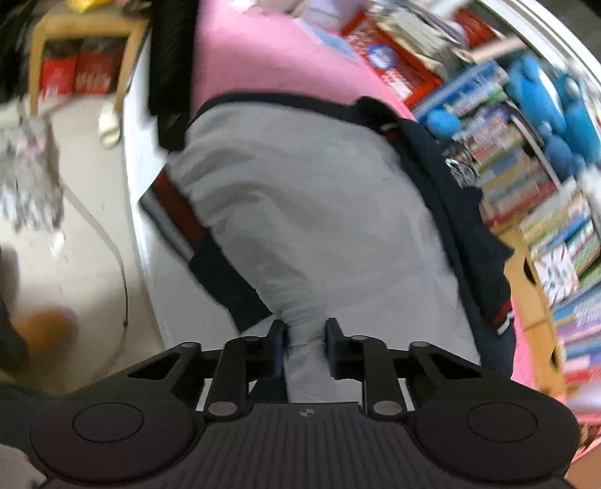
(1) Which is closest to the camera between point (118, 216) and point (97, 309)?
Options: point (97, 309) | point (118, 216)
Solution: point (97, 309)
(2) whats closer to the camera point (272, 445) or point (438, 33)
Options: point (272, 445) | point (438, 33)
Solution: point (272, 445)
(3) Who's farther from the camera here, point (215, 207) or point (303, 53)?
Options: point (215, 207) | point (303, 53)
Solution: point (303, 53)
